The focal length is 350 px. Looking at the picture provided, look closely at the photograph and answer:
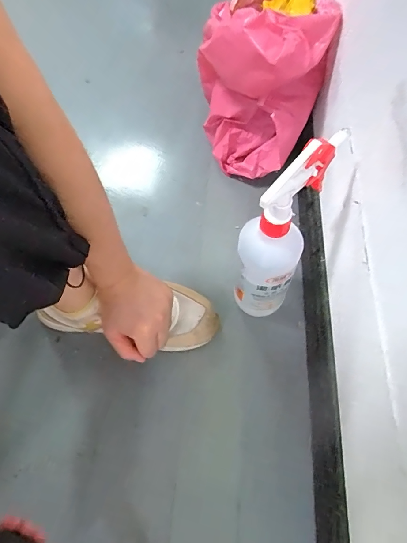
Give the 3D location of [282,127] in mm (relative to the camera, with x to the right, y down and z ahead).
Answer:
(119, -215, 525)

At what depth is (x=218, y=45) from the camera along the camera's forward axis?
48.8 cm

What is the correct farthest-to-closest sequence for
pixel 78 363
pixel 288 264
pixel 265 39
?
pixel 78 363, pixel 265 39, pixel 288 264

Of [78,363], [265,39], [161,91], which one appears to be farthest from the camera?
[161,91]

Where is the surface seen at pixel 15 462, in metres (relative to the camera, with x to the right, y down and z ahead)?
(-0.235, 0.238, 0.438)

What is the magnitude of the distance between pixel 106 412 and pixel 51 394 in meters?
0.078

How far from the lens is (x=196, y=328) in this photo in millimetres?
461

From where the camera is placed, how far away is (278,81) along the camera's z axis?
17.85 inches

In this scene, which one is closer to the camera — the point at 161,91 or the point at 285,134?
the point at 285,134

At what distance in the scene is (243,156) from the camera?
615mm

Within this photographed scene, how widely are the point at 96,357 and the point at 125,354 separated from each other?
0.110 metres

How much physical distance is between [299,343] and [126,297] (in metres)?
0.245

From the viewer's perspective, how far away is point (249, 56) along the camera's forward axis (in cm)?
44.2

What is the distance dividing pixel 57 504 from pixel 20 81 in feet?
1.455

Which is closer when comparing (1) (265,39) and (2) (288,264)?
(2) (288,264)

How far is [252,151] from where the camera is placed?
23.55 inches

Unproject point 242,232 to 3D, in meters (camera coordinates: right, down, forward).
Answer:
(0.044, -0.044, 0.397)

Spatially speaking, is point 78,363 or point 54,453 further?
point 78,363

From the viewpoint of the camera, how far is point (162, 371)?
19.79 inches

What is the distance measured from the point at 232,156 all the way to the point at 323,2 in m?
0.247

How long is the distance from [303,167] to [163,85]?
140.5 cm

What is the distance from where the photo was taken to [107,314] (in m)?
0.400

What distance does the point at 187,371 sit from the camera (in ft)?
1.641
